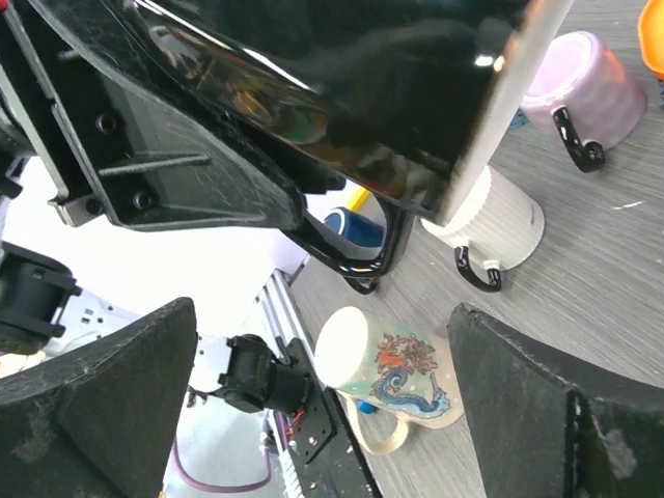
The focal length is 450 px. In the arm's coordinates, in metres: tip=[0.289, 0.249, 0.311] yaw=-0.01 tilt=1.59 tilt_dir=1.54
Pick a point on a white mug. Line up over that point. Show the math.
White mug: at (383, 362)
Spot straight below the gripper: (660, 477)
Offset right in the picture ≈ -0.139 m
Offset up in the picture ≈ 0.104 m
Picture right, in the arm's axes = (cos(yaw), sin(yaw)) = (cos(-0.01), sin(-0.01)) = (1.000, -0.010)
Picture up, in the arm's axes = (-sin(yaw), cos(yaw)) = (0.010, 1.000)
Move = offset right × picture right + offset up × picture up = -0.139 × (1.000, -0.010) + 0.104 × (0.010, 1.000) = (-0.138, 0.105) m
Goal = tip + move = (0.289, 0.249) + (-0.138, 0.105) = (0.151, 0.354) m
Distance to move = √((-0.138)² + 0.105²) = 0.173 m
Lined up before moving (within 0.02 m)? 0.173 ≥ 0.02, so no
